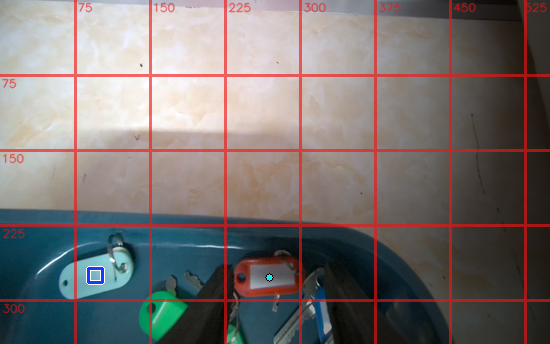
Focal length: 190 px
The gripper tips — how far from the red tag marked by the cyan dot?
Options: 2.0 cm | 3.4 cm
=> 3.4 cm
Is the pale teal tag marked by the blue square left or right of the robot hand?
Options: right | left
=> left
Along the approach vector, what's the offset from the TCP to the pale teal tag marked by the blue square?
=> 2.2 cm.
